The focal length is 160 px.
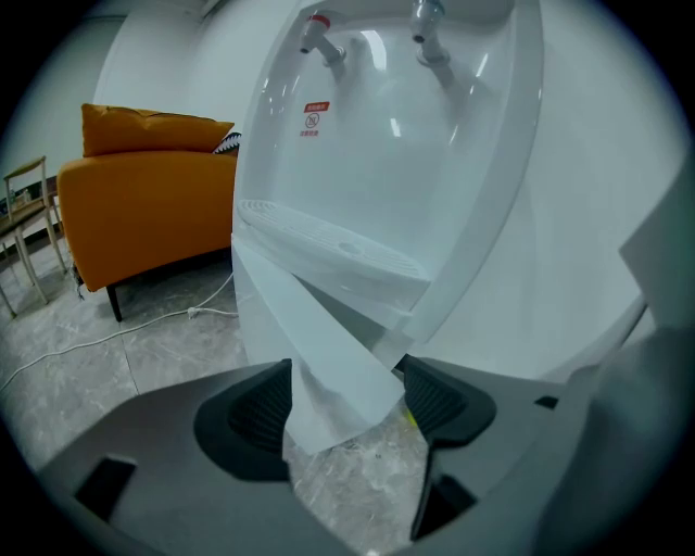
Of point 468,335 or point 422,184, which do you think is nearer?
point 422,184

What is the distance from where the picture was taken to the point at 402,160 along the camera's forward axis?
120 mm

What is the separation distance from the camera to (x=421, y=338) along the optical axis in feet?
0.44

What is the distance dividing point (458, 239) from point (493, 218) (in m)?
0.03

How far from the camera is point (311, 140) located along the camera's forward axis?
0.487ft

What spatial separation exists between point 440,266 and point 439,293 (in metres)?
0.02

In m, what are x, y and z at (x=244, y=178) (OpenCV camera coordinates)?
(-0.137, -0.133, 0.176)

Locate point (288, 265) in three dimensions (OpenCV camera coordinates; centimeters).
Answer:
(-6.7, -1.5, 17.5)

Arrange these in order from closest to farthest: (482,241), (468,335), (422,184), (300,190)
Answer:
(482,241), (422,184), (300,190), (468,335)

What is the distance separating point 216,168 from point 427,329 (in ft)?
2.60

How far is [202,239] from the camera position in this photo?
0.53 metres

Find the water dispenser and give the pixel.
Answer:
[380, 163]

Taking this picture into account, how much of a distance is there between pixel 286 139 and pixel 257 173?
0.06 m

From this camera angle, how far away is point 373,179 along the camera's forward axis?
0.452 feet

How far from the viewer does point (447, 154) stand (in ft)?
0.34

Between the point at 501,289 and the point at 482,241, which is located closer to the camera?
the point at 482,241

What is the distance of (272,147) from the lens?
167 millimetres

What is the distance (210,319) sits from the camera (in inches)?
19.23
